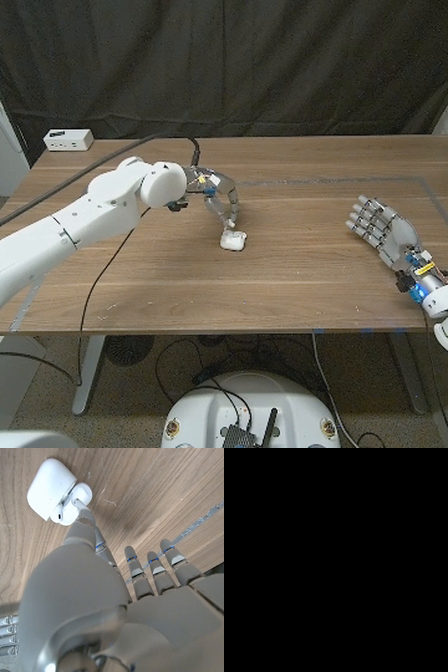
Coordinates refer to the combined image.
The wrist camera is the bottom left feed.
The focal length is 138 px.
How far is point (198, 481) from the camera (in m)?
0.191
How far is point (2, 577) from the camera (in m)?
0.270
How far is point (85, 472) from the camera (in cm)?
15.2
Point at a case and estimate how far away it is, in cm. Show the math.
Pixel: (50, 490)
Endpoints: (38, 514), (73, 474)
Size in the image = √((73 - 38)² + (514 - 474)²) = 53 px
Real size ≈ 5.6 cm
Depth = focal length · real size / size in the image = 138 · 5.6 / 53 = 14.6 cm
